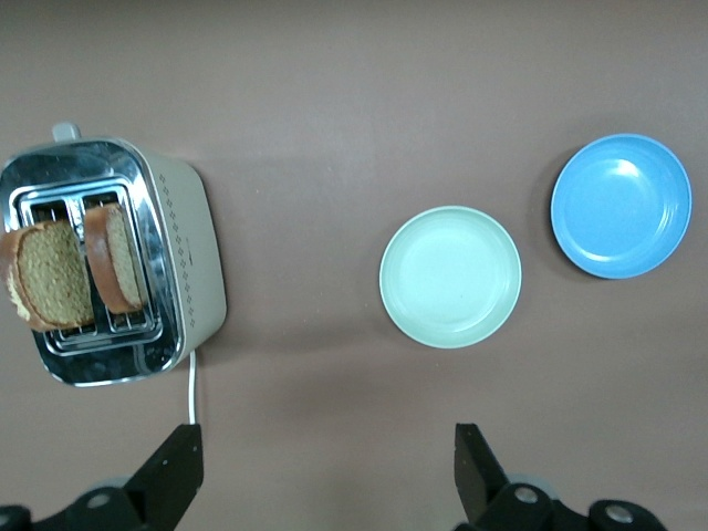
- Would a gripper entering from the left border of the photo reach the toaster sooner than one entering from the right border?
- yes
- Which half of the photo would you search to find the toaster, left or right?
- left
